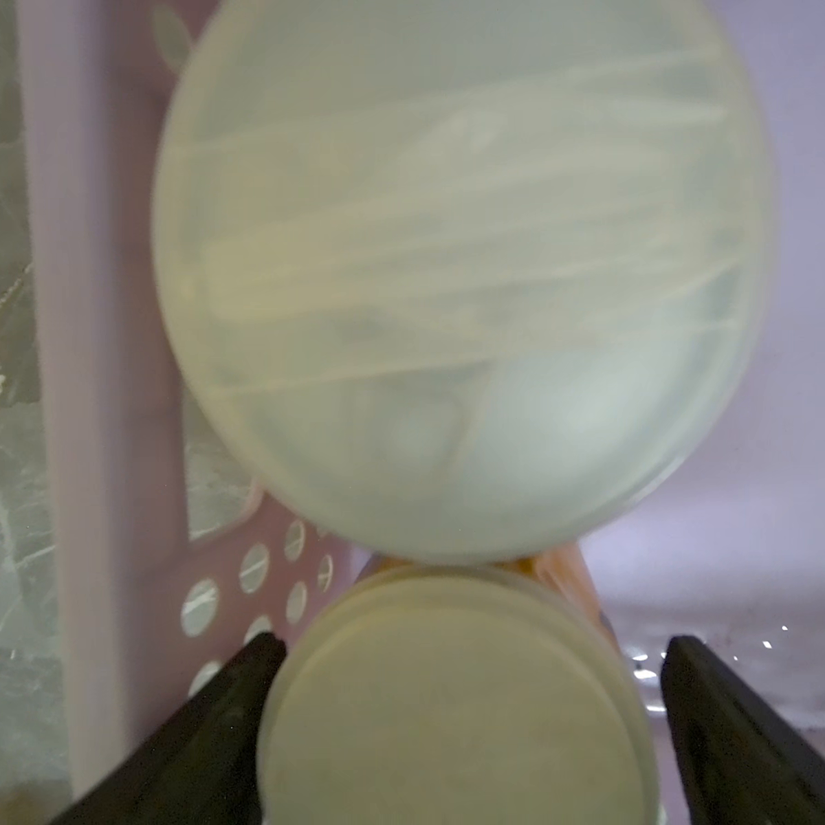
Lining the jaws up with the larger round lid at pixel (x=460, y=279) requires a translation of 0cm to the left and 8cm up.
The short can at pixel (x=456, y=714) sits 3cm from the gripper's fingertips.
